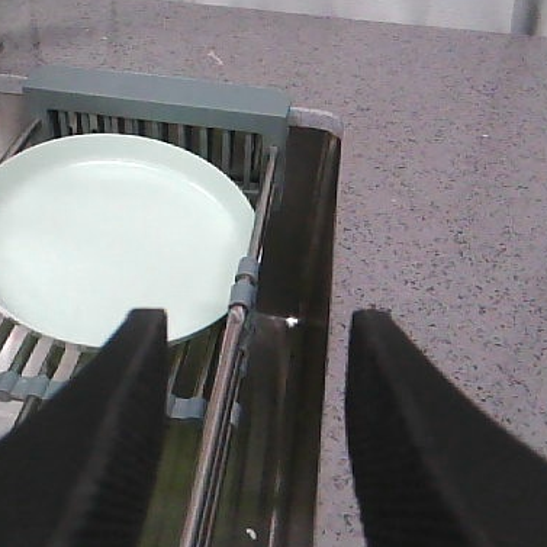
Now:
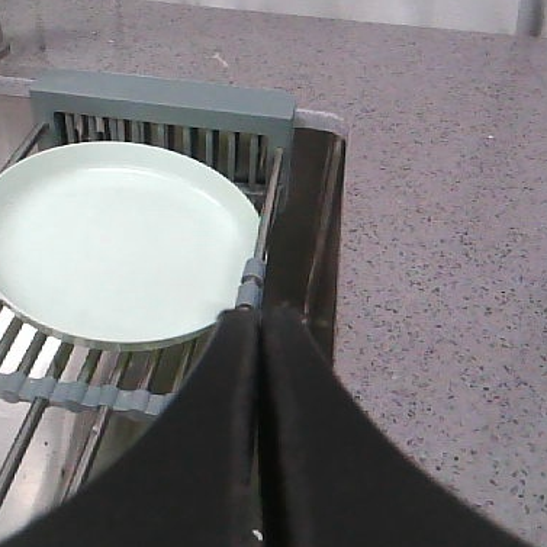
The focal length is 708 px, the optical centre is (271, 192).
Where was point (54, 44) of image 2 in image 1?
[48, 41]
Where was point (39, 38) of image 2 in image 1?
[33, 35]
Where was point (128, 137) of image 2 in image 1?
[122, 134]
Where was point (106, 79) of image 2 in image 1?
[100, 76]
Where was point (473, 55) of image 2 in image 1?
[468, 54]
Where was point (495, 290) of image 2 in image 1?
[489, 289]
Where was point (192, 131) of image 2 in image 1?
[186, 129]
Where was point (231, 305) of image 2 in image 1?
[224, 304]
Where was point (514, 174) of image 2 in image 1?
[508, 173]
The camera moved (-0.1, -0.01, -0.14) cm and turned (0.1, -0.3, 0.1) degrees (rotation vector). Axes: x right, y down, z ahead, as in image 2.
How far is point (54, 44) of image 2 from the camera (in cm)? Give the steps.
In image 1: (48, 41)
Lens distortion: small
Corrected for the turn = (48, 41) rotated by (-0.1, 0.3, -0.1) degrees = (52, 43)
Parallax in x = 52 - 54 = -2 px, too small to triangulate
Depth ≈ 58.1 cm
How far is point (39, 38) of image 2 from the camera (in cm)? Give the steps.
In image 1: (33, 35)
Lens distortion: small
Corrected for the turn = (33, 35) rotated by (-0.1, 0.3, -0.1) degrees = (37, 37)
Parallax in x = 37 - 39 = -2 px, too small to triangulate
Depth ≈ 59.0 cm
